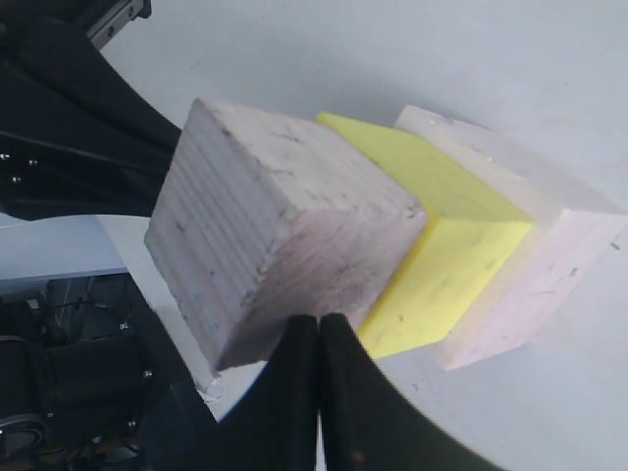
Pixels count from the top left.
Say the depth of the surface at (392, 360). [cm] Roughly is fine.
31 cm
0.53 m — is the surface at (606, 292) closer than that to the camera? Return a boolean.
True
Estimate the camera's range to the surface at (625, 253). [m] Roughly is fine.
0.22 m
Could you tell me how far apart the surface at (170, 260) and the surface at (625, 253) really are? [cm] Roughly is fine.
20 cm
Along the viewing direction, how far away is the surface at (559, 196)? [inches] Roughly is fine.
7 in
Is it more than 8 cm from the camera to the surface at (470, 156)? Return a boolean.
True
